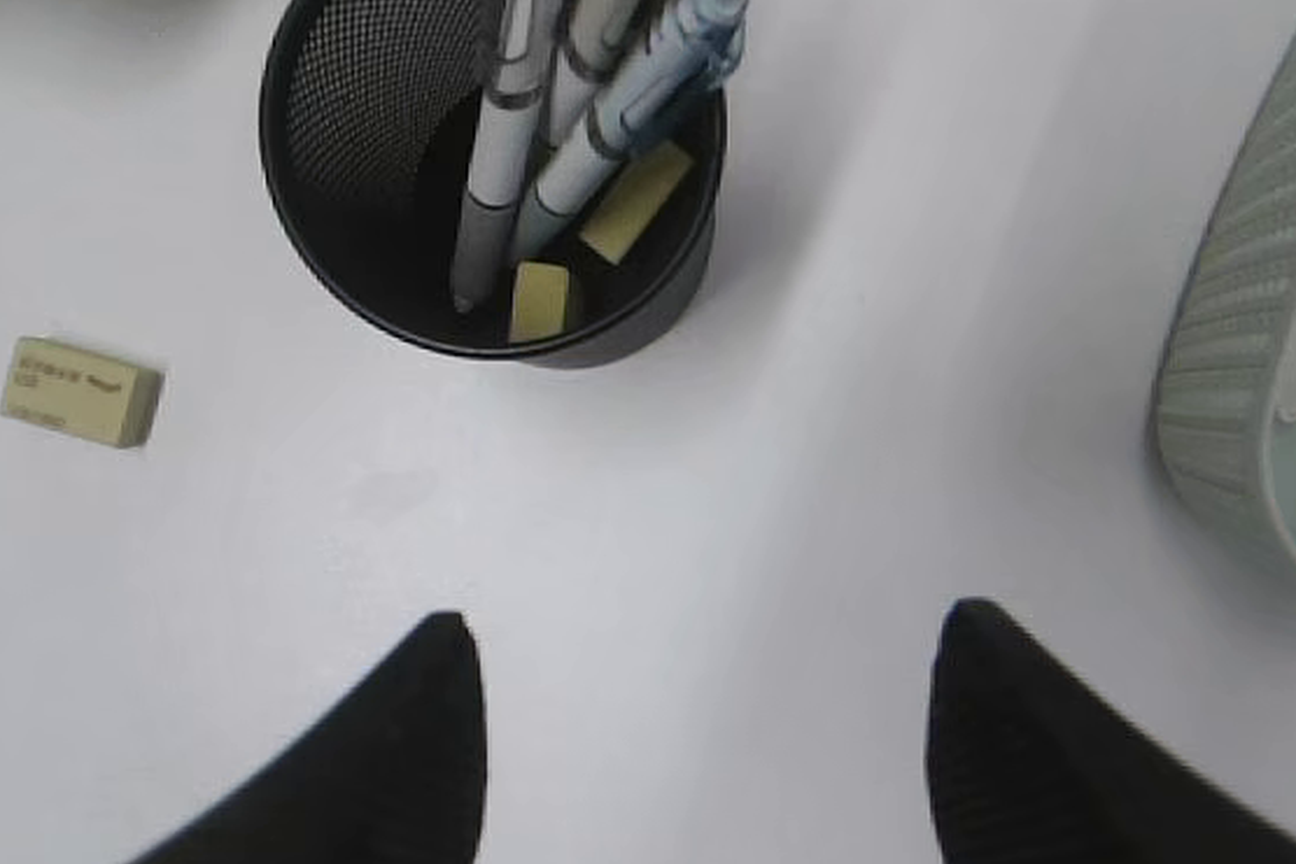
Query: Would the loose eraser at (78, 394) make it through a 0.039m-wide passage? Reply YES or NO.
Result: YES.
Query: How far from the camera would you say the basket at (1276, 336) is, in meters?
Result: About 0.22m.
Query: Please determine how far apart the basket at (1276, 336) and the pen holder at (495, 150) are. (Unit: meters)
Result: About 0.16m.
